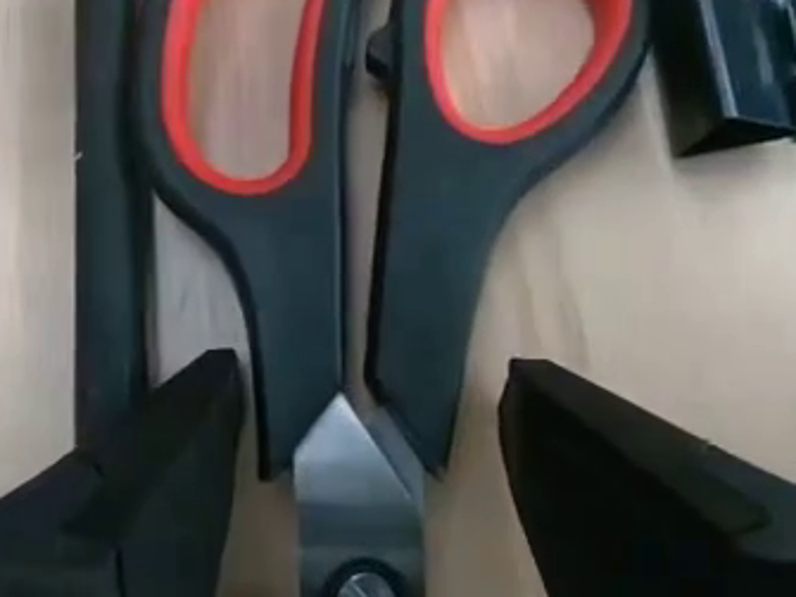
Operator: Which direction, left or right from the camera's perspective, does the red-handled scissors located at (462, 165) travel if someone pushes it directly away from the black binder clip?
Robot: Left
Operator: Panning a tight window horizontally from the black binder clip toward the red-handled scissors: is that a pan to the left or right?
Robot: Left
